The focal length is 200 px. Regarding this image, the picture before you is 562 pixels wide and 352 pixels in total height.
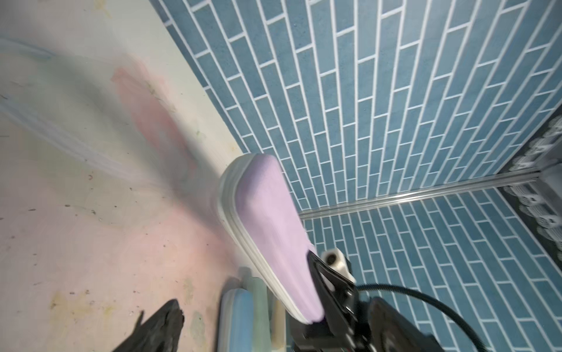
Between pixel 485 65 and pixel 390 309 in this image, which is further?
pixel 485 65

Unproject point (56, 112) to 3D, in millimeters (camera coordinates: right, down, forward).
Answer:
(-206, -68, 187)

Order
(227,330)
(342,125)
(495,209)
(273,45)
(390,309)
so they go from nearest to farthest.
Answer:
(390,309) → (227,330) → (273,45) → (342,125) → (495,209)

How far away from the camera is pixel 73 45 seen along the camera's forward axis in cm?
21.1

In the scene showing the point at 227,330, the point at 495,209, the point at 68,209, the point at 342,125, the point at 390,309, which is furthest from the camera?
the point at 495,209

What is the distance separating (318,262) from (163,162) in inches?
10.10

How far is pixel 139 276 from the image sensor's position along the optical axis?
9.15 inches

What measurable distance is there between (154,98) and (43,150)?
0.540 feet

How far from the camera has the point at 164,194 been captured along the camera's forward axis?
0.952 feet

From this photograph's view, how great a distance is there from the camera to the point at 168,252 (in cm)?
27.7

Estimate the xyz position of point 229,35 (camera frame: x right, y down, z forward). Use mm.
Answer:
(-89, -281, 387)

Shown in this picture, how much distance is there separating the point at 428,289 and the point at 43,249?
2.936 ft

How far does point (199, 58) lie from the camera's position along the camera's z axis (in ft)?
1.368

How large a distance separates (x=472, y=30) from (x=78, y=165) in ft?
2.166

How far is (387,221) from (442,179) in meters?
0.246

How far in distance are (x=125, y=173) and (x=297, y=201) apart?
26.85 inches

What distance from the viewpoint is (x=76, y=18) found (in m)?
0.219

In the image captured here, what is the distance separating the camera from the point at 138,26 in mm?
301

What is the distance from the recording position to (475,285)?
61.9cm

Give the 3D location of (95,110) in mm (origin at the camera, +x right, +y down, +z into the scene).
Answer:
(-200, -82, 220)

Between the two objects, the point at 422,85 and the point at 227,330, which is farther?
the point at 422,85

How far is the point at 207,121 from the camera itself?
1.440ft

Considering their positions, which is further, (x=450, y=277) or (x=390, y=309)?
(x=450, y=277)
